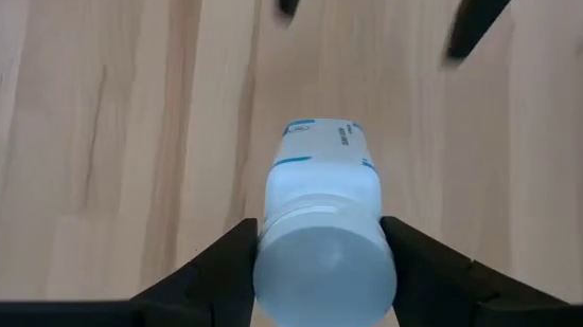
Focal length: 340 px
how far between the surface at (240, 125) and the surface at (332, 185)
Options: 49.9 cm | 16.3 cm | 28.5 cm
16.3 cm
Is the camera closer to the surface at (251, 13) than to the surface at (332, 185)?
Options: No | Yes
No
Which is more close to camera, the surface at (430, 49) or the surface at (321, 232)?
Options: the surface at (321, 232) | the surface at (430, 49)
the surface at (321, 232)
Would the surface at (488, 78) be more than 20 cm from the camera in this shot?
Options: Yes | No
Yes
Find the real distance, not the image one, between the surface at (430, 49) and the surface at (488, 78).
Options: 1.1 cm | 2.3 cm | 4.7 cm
4.7 cm
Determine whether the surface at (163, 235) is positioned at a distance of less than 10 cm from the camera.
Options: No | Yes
No
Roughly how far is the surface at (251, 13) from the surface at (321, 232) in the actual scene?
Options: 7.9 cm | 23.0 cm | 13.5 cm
23.0 cm
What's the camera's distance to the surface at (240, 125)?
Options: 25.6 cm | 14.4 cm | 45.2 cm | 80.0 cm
25.6 cm
